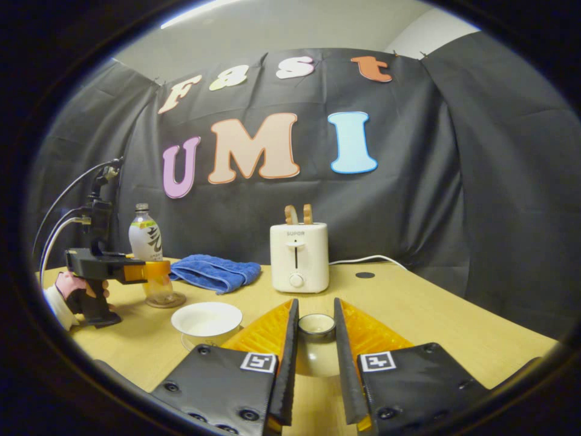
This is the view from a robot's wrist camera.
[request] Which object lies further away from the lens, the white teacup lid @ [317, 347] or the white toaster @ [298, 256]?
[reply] white toaster
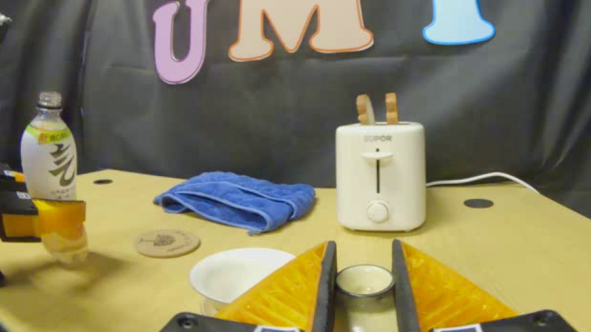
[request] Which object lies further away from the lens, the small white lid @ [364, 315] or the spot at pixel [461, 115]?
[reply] spot at pixel [461, 115]
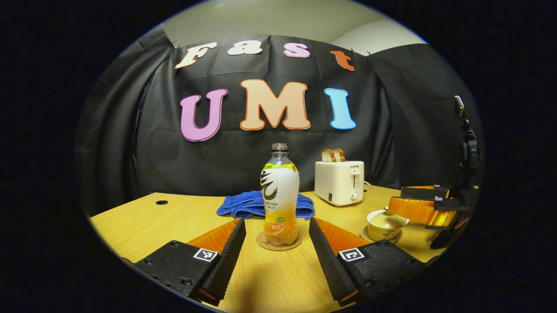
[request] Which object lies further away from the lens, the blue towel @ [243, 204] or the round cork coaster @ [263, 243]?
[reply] blue towel
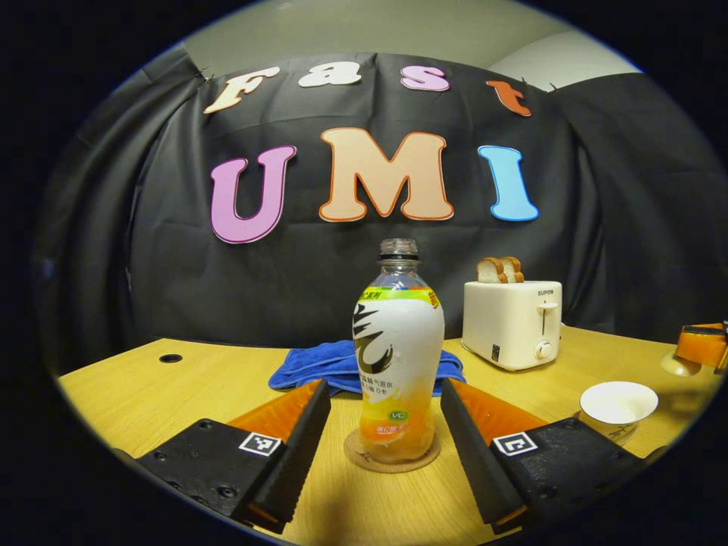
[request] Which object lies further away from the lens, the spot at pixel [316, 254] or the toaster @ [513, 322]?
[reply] spot at pixel [316, 254]
